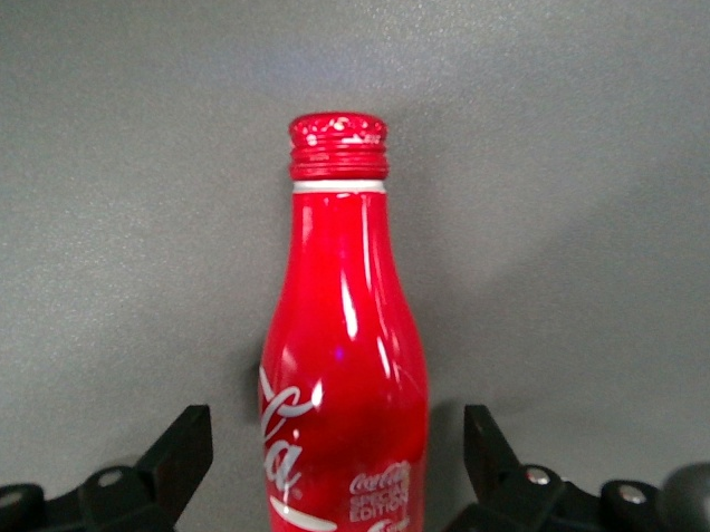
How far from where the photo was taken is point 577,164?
15.0 centimetres

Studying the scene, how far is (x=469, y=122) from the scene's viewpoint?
0.483ft

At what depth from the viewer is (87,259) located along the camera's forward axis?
0.151m

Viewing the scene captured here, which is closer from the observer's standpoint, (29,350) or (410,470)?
(410,470)

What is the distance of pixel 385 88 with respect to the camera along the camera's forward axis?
14.5 cm

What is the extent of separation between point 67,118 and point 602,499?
0.189 metres

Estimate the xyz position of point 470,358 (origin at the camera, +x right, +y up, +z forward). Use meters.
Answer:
(0.043, -0.034, 0.159)

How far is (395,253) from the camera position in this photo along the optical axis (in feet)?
0.502

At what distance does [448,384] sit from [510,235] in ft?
0.194

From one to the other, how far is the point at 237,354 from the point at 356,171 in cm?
8.1

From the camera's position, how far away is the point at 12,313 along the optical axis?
0.504 feet

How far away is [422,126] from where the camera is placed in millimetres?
147

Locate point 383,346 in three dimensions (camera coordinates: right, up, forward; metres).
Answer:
(0.008, -0.023, 0.124)

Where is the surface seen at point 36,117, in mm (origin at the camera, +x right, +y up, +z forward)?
(-107, 50, 145)

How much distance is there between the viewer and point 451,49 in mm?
144

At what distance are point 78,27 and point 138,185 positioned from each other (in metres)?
0.054

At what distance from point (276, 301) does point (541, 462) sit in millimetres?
119

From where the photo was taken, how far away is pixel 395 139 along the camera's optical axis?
0.148m

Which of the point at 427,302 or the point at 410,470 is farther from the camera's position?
the point at 427,302

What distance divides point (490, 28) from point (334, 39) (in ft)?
0.173
